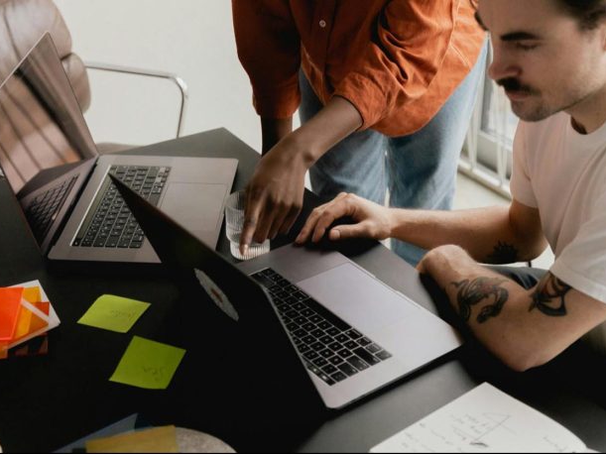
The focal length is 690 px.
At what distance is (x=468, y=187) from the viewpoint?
299 centimetres

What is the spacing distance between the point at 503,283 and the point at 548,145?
338mm

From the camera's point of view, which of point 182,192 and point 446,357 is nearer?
point 446,357

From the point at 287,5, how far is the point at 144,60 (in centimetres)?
135

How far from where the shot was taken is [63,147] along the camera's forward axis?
5.08 ft

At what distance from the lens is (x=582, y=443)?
0.80m

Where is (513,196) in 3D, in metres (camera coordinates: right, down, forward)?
(0.45, -0.06, 1.45)

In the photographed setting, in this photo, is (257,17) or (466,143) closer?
(257,17)

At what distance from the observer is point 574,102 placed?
109 cm

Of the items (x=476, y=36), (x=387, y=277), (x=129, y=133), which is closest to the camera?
(x=387, y=277)

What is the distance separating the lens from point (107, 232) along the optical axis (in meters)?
1.34

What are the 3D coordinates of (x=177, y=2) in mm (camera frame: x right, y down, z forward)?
(-494, -882, 2734)

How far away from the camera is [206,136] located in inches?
69.1

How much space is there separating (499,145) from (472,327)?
188cm

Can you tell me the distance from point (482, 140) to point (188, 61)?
1316 millimetres

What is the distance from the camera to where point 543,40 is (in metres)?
1.04

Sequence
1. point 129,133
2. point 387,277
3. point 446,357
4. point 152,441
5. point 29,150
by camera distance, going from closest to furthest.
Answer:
point 152,441
point 446,357
point 387,277
point 29,150
point 129,133

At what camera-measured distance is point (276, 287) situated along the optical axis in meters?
1.14

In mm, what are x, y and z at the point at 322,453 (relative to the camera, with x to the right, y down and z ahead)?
(24, 275, 838)

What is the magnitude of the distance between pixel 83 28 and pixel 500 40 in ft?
6.36

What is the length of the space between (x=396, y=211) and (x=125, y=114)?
5.75 feet

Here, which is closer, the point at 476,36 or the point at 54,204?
the point at 54,204

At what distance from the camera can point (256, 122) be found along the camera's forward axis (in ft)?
10.2
